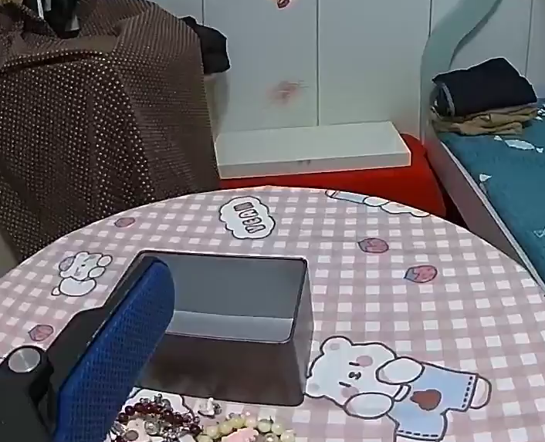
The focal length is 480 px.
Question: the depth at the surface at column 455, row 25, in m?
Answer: Somewhere near 1.45 meters.

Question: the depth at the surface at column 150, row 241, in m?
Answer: Somewhere near 0.53 meters.

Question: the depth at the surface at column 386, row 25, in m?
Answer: Somewhere near 1.49 meters.

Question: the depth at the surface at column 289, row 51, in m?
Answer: Somewhere near 1.55 meters.

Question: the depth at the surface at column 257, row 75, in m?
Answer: Somewhere near 1.60 meters.

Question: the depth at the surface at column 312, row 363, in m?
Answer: Somewhere near 0.36 meters.

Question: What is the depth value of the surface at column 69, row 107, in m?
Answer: Around 0.90 meters.

